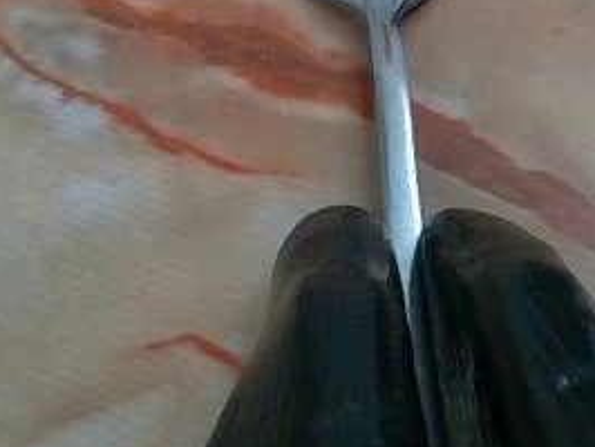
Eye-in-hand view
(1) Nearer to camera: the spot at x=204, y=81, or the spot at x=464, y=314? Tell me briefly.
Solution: the spot at x=464, y=314
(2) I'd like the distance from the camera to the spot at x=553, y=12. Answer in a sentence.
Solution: It's about 11.7 cm away.
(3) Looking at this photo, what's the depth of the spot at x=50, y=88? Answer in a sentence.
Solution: It's roughly 11.3 cm from the lens.
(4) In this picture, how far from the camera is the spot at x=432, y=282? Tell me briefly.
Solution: Approximately 9.8 cm.
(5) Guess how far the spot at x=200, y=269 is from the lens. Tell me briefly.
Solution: Depth: 10.0 cm.
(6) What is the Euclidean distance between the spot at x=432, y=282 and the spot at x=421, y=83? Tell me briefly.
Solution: About 2.8 cm, straight-line.
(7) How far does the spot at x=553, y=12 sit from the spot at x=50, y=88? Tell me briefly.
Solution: 6.5 cm or so.
